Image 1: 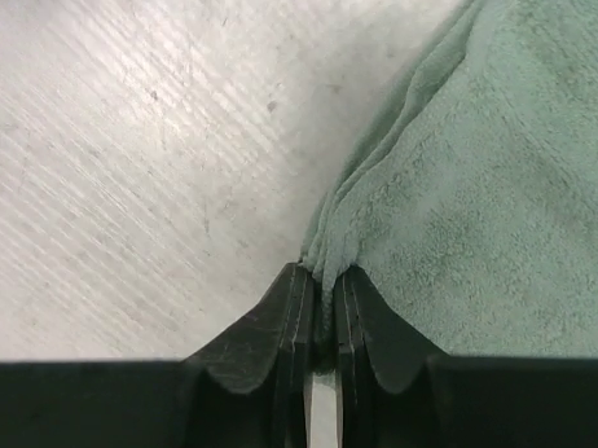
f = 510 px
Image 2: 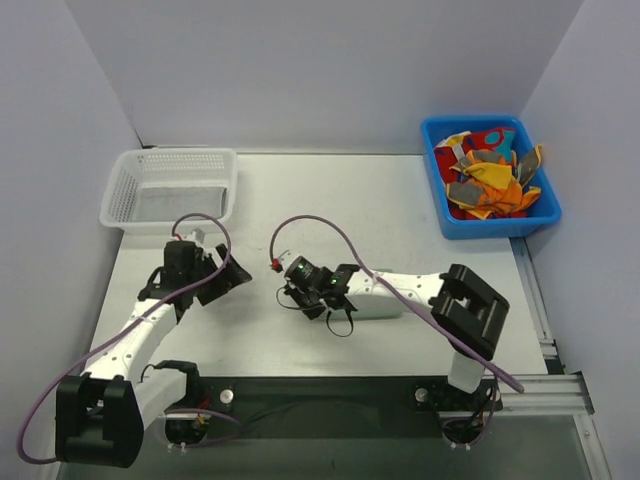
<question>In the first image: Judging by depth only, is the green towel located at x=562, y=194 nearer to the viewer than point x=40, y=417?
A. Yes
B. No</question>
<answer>B.</answer>
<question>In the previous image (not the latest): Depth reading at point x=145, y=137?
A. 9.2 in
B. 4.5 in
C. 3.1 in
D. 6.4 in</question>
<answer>D.</answer>
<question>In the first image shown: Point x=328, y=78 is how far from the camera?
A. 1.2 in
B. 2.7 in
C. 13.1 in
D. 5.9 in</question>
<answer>D.</answer>
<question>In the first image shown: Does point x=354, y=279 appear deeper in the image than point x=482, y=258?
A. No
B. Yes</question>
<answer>A.</answer>
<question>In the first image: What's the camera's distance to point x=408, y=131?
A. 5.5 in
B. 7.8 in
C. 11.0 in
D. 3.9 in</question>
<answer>A.</answer>
